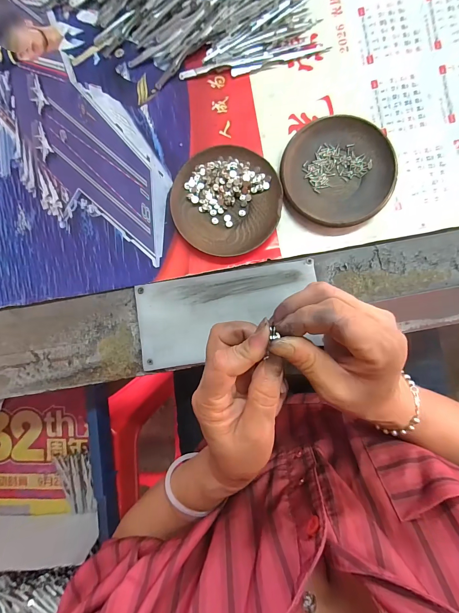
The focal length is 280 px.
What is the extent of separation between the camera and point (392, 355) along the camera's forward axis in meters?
0.165

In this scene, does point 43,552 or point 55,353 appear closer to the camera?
point 55,353

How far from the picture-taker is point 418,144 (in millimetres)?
302

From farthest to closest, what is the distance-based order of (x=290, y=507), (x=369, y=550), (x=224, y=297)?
(x=224, y=297), (x=290, y=507), (x=369, y=550)

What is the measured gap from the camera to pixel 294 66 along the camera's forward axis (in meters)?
0.313

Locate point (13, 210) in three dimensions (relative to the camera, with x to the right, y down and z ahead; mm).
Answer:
(-254, -113, 331)

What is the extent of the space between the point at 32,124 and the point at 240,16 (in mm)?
262

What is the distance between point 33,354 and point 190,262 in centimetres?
21.1

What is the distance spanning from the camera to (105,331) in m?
0.322

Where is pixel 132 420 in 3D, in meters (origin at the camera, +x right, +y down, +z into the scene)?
(-0.188, 0.222, 0.549)

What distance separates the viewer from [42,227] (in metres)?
0.328

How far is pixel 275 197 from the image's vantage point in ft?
0.983

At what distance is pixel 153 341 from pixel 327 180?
0.839ft

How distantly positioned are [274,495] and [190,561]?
0.083m

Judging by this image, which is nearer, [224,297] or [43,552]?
[224,297]

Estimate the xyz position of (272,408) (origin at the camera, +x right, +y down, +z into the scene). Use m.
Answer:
(0.029, 0.070, 0.193)

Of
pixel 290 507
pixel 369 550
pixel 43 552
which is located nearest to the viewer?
pixel 369 550

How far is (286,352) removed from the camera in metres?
0.178

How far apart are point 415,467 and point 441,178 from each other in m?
0.283

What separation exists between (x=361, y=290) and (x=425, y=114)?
201 mm

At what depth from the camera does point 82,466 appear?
1.584 ft

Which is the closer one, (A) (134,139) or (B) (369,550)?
(B) (369,550)

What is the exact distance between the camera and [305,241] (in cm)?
30.3
